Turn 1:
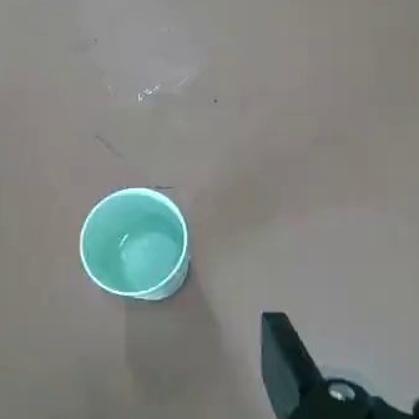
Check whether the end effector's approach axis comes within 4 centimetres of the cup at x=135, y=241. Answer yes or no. no
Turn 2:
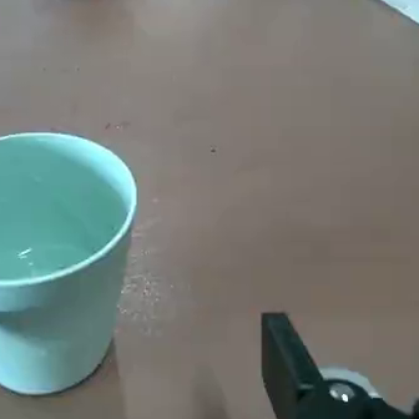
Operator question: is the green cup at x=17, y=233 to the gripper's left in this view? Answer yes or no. yes
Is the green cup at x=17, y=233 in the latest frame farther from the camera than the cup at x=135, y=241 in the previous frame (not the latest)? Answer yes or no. no
